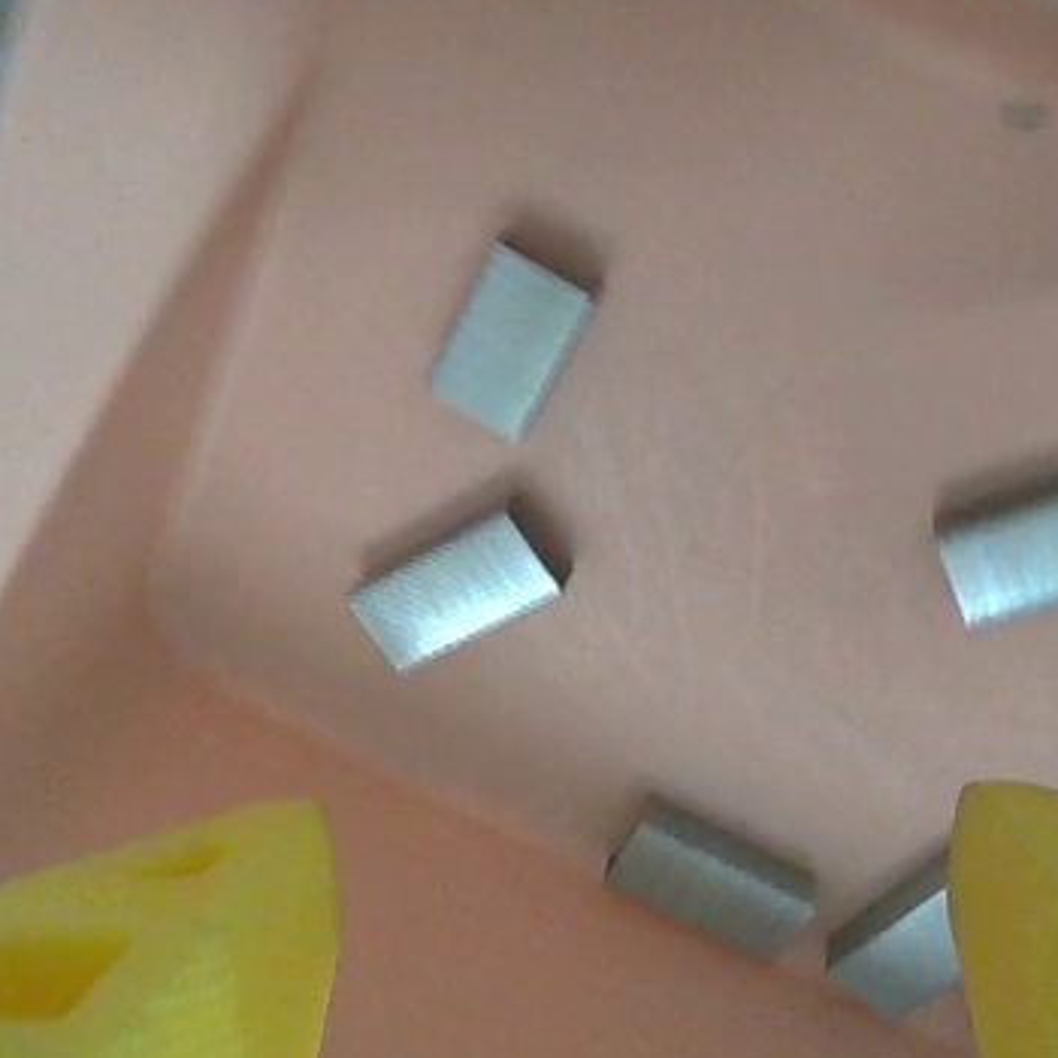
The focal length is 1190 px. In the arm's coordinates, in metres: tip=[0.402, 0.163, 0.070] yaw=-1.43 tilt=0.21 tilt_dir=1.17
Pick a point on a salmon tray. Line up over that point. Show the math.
Salmon tray: pixel (52, 279)
Where the gripper would land: (718, 553)
Error right in the picture ≈ -0.058 m
Error up in the picture ≈ 0.041 m
Picture right, in the arm's axes = (cos(yaw), sin(yaw)) = (cos(-1.43), sin(-1.43)) = (0.140, -0.990)
Picture up, in the arm's axes = (-sin(yaw), cos(yaw)) = (0.990, 0.140)
Move = error right × picture right + error up × picture up = -0.058 × (0.140, -0.990) + 0.041 × (0.990, 0.140) = (0.032, 0.063) m
Goal = tip + move = (0.402, 0.163) + (0.032, 0.063) = (0.434, 0.226) m
Distance to move = √(0.032² + 0.063²) = 0.071 m
Lined up before the move (within 0.02 m)? 0.071 ≥ 0.02, so no
